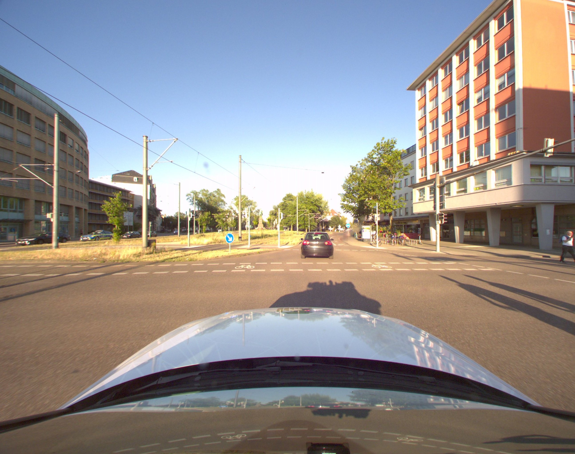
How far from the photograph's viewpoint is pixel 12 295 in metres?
5.08

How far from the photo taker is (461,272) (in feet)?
26.1

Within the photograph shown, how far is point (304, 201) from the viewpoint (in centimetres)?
7685

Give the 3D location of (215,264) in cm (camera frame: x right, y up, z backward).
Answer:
(-336, -168, -945)

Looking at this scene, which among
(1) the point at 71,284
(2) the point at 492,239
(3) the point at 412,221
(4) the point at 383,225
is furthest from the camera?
(4) the point at 383,225

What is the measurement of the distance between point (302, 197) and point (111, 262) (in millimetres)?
69329

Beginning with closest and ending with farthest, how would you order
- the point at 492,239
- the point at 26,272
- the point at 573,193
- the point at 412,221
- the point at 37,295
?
the point at 37,295, the point at 26,272, the point at 573,193, the point at 492,239, the point at 412,221

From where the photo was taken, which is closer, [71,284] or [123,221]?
[71,284]

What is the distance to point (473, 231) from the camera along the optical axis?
2962cm

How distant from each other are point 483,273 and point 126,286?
11.4 meters

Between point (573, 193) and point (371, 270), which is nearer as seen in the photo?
point (371, 270)

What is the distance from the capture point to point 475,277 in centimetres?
697

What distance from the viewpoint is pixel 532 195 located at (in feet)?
59.0

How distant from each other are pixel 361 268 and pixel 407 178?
42.4 metres

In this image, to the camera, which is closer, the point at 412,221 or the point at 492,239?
the point at 492,239

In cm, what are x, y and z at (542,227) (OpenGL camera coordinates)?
(2161, -12, -1856)

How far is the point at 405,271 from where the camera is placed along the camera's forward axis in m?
7.84

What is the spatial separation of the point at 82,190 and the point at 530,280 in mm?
72852

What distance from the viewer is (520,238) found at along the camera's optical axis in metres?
24.0

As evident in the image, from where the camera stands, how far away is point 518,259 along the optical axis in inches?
482

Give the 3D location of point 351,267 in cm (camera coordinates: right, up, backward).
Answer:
(243, -166, -866)

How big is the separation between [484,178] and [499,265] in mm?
16888

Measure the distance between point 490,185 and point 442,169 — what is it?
6.79m
